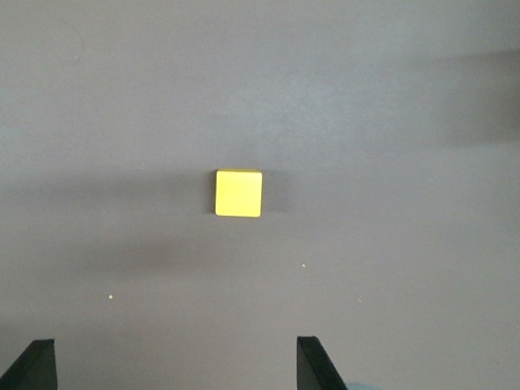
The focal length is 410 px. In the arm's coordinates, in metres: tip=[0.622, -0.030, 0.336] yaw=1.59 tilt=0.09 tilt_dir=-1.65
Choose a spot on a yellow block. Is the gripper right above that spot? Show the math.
Yellow block: pixel (237, 193)
Spot straight below the gripper: (216, 215)
Error right in the picture ≈ 0.025 m
Error up in the picture ≈ 0.031 m
Picture right, in the arm's axes = (cos(yaw), sin(yaw)) = (cos(1.59), sin(1.59)) = (-0.019, 1.000)
Picture up, in the arm's axes = (-sin(yaw), cos(yaw)) = (-1.000, -0.019)
Move = error right × picture right + error up × picture up = 0.025 × (-0.019, 1.000) + 0.031 × (-1.000, -0.019) = (-0.031, 0.024) m
Goal = tip + move = (0.622, -0.030) + (-0.031, 0.024) = (0.591, -0.006) m
Distance to move = √((-0.031)² + 0.024²) = 0.039 m
Lined up (within 0.02 m)? 0.039 ≥ 0.02, so no
